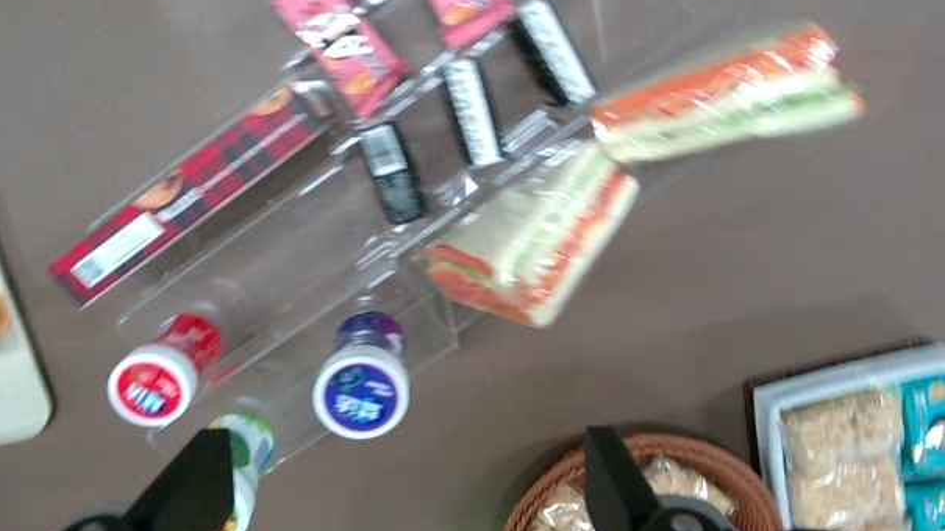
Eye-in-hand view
If the camera panned right, would the white lid at <152, 388>'s distance from the centre of the view grow? -> yes
If a robot mixed up left and right and fetched what it thought was the left one of the white lid at <152, 388> and the sandwich at <516, 256> in this image, which would it bring, the sandwich at <516, 256> or the white lid at <152, 388>? -> the sandwich
Hand placement for shoving the sandwich at <516, 256> toward the gripper: left or right side of it, from the camera's view? -> right
When a scanner sweeps this picture from top to bottom, does it reach the white lid at <152, 388> later than the sandwich at <516, 256>? -> yes
